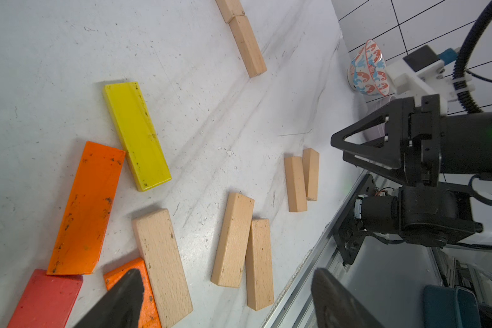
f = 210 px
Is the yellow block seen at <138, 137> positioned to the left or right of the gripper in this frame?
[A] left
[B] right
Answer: [A]
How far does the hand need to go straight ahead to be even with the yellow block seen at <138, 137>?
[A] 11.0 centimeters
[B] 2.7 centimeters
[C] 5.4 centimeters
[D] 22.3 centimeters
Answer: [A]
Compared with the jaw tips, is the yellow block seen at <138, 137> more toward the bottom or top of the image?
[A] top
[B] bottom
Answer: [A]
